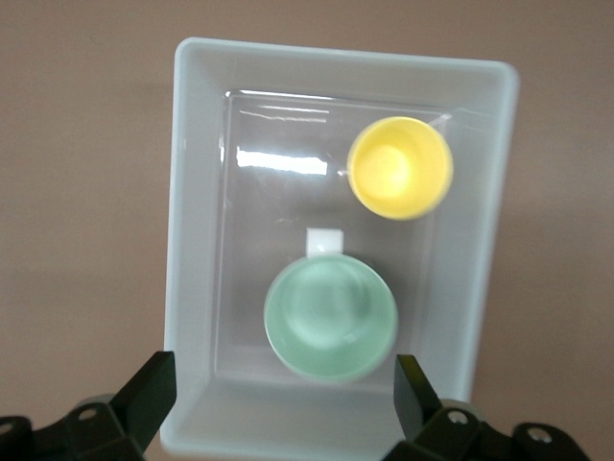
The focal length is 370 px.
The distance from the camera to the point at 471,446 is 9.4 cm.
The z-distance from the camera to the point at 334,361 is 37.7 cm.
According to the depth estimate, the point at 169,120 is 36.8 cm from the camera.
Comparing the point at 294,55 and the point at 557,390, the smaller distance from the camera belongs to the point at 294,55.
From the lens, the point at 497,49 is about 35.2 cm away.
